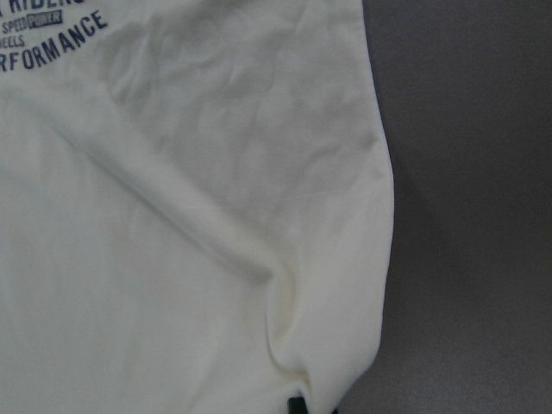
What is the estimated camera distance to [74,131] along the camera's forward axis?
208mm

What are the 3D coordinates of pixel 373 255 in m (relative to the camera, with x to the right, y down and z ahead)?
(0.045, 0.023, 0.186)

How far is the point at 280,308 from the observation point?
194mm

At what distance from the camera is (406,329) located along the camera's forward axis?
0.197 meters

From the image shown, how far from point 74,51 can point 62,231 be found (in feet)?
0.310

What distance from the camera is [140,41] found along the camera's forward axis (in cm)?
20.0

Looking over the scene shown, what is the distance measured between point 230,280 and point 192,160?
0.210 ft

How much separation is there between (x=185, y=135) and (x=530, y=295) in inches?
7.26

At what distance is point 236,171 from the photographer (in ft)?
0.655

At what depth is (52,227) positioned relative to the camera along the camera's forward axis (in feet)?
0.706

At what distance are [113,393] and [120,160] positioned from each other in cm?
12.8

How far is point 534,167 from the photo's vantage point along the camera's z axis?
7.20 inches

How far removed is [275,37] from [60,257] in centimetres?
16.1

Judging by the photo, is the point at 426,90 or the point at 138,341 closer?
the point at 426,90

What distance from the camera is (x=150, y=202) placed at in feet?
0.678

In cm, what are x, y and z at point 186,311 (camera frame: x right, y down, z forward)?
(-4.7, 5.6, 20.9)

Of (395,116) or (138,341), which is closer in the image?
(395,116)

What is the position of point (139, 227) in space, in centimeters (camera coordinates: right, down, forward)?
(-7.2, 1.1, 20.9)

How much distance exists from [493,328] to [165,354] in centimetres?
16.7

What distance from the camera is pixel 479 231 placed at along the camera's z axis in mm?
189
